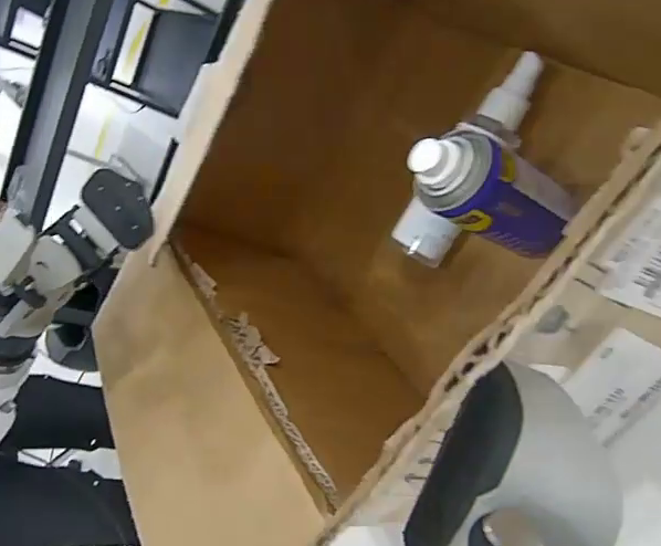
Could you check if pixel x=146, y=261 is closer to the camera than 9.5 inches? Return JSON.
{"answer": false}
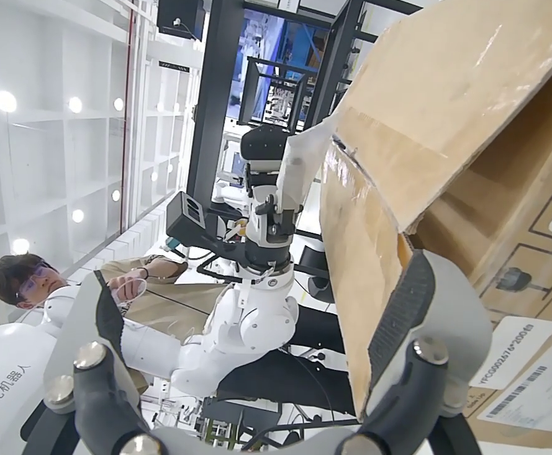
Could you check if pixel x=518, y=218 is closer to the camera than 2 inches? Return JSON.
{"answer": false}
